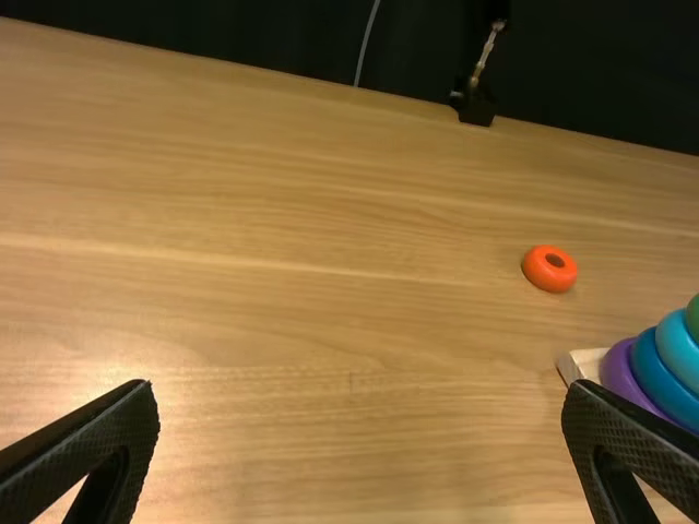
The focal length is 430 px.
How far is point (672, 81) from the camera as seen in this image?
700mm

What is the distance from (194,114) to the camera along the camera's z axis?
422 millimetres

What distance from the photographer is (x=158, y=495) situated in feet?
0.60

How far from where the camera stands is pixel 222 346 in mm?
242

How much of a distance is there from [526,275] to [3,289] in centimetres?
35.8

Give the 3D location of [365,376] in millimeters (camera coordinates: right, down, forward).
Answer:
(7, 68, 250)

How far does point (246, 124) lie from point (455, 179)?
222 mm

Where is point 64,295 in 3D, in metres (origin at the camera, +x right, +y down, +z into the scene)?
(-0.164, 0.020, 0.241)

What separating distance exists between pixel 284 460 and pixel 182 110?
35.2 centimetres

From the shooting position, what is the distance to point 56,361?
213 millimetres

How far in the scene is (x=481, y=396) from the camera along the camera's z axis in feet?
0.84

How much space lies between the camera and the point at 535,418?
25.5cm

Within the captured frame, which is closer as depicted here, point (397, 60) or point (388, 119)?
point (388, 119)

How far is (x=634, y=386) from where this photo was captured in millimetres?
239

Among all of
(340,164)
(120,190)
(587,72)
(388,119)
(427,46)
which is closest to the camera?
(120,190)

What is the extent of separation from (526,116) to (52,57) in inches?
26.73

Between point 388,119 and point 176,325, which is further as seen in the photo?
point 388,119

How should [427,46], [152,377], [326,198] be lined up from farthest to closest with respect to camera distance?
[427,46], [326,198], [152,377]

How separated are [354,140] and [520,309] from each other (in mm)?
247

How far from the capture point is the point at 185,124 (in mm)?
402

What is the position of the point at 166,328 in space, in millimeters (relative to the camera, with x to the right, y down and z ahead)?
(-106, 39, 242)

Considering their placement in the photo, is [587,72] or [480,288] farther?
[587,72]

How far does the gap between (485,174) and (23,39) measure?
51.4 centimetres
